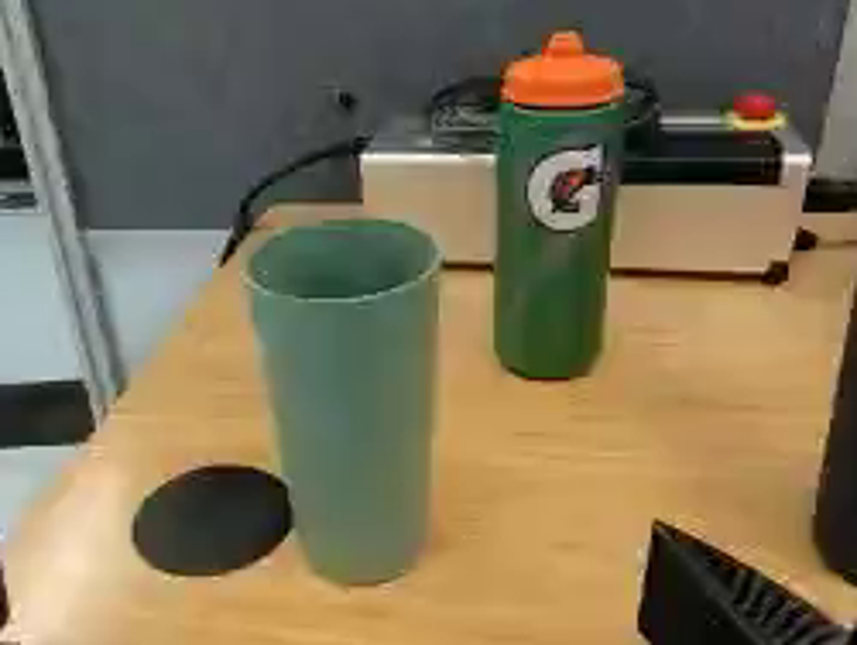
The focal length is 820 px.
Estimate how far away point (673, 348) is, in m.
0.575
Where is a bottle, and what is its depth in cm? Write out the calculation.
Pixel: (557, 166)
Edges: (540, 374), (569, 32)
Apparent size = √((569 - 540)² + (374 - 32)²) = 343 px
Actual size ≈ 21.3 cm
Depth = focal length × actual size / apparent size = 820 × 21.3 / 343 = 50.9 cm
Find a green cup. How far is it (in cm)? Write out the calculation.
Pixel: (358, 509)
Edges: (344, 221), (344, 581)
Apparent size = 581 - 221 = 360 px
Actual size ≈ 17.6 cm
Depth = focal length × actual size / apparent size = 820 × 17.6 / 360 = 40.1 cm
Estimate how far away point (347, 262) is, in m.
0.401
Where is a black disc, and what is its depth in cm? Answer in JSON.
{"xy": [214, 519], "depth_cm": 46.0}
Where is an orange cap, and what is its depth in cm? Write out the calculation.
Pixel: (563, 73)
Edges: (509, 68), (618, 68)
Apparent size = 618 - 509 = 109 px
Actual size ≈ 6.1 cm
Depth = focal length × actual size / apparent size = 820 × 6.1 / 109 = 45.9 cm
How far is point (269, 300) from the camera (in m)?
0.333
